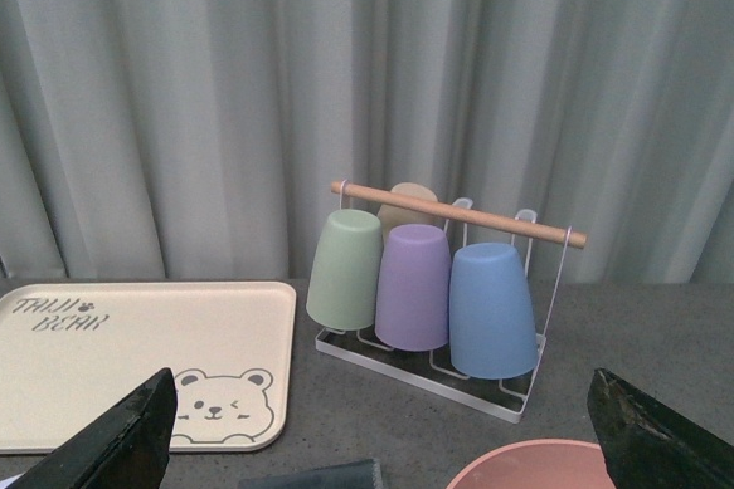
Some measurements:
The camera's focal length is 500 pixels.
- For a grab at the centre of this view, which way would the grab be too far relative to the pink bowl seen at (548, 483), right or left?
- Left
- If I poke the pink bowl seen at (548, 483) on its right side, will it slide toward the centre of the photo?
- Yes
